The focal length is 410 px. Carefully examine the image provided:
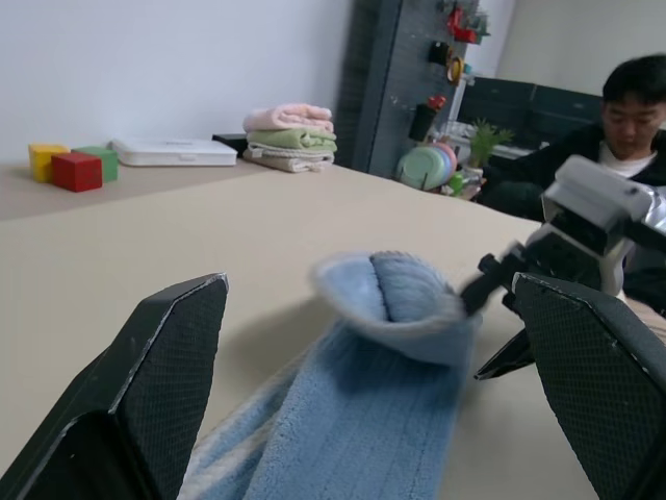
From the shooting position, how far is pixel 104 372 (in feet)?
0.199

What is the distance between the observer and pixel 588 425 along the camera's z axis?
72mm

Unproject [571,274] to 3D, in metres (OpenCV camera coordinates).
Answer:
(0.149, 0.014, 0.253)

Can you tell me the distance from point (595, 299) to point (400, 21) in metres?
1.235

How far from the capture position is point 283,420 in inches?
8.09

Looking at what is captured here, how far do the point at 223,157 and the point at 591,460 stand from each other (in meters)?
0.736

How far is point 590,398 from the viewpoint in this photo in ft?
0.237

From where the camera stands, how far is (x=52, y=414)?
0.057m

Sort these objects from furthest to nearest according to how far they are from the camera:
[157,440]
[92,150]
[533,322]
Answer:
[92,150], [533,322], [157,440]

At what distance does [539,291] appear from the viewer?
90mm

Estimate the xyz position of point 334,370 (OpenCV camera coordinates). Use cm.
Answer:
(0.1, 7.1, 24.3)

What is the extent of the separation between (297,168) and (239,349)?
566 millimetres

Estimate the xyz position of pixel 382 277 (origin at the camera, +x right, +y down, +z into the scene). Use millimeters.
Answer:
(37, 19, 303)

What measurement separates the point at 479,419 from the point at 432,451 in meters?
0.053

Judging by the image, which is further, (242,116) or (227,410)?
(242,116)

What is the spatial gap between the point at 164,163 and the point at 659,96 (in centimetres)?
121.0

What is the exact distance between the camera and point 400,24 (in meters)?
1.126

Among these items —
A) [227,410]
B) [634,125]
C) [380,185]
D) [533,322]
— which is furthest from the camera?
[634,125]

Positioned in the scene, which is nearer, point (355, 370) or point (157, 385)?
point (157, 385)

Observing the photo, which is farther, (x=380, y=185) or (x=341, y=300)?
(x=380, y=185)

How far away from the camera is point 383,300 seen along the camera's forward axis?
295 millimetres

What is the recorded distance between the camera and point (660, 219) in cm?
22.6

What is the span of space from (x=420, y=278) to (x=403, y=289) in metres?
0.015
